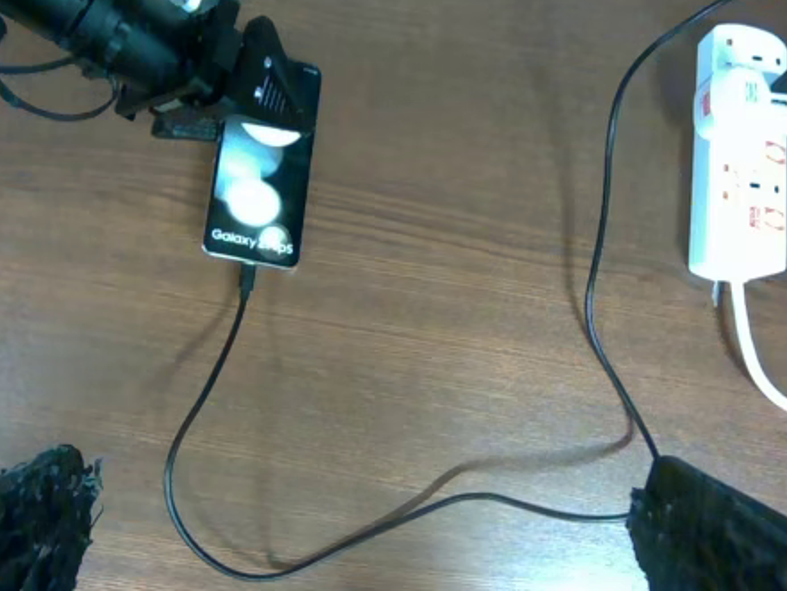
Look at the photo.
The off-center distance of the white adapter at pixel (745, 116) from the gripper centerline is 10.6 in to the right.
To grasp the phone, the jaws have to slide left.
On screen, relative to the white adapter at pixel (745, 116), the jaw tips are lower.
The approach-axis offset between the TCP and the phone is 13.7 in.
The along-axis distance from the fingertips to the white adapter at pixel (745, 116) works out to 14.0 in.
